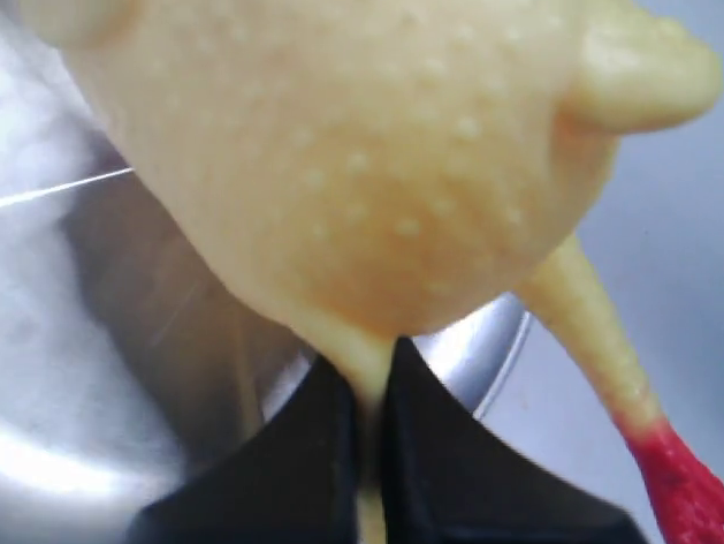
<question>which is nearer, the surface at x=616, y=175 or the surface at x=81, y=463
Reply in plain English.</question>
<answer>The surface at x=616, y=175 and the surface at x=81, y=463 differ in depth, and the closer of them is the surface at x=81, y=463.</answer>
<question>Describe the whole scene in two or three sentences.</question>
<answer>A close-up, slightly blurry view shows a yellow, rubbery-looking object with small raised bumps filling much of the frame, its narrow part between two dark gripper fingers. A thin yellow piece with a red end extends toward the lower right. Behind it are a shiny, round-edged metal dish and a plain pale grey-blue surface.</answer>
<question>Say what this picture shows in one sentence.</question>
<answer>A bumpy yellow rubbery object, with a thin part that ends in red, is held by dark gripper fingers over a shiny metal dish on a pale surface.</answer>
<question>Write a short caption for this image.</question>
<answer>Gripper holding a bumpy yellow object over a metal dish</answer>
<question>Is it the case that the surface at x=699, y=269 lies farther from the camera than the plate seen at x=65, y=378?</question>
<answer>Yes.</answer>
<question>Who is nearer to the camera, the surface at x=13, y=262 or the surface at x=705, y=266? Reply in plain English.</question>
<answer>Comparing how far the surface at x=13, y=262 and the surface at x=705, y=266 are from the camera, the nearer is the surface at x=13, y=262.</answer>
